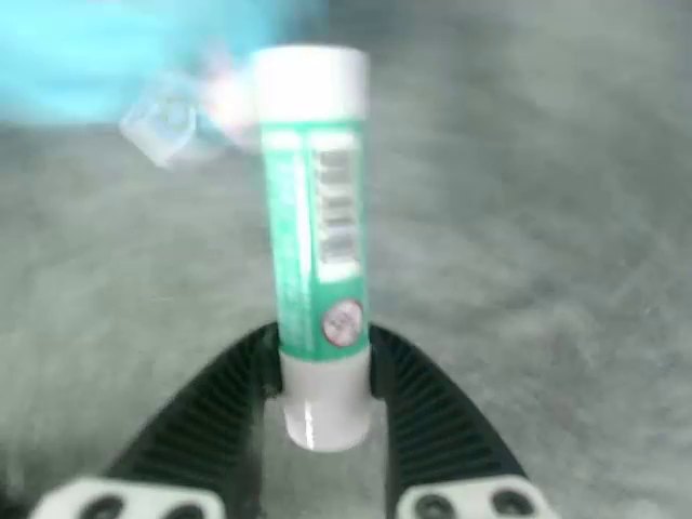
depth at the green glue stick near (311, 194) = 10.0 cm
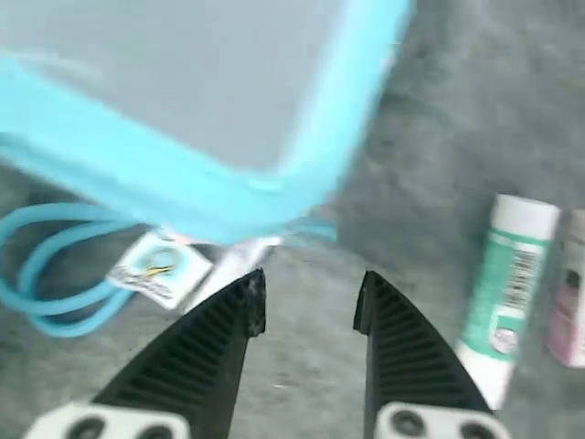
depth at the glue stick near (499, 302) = 15.0 cm
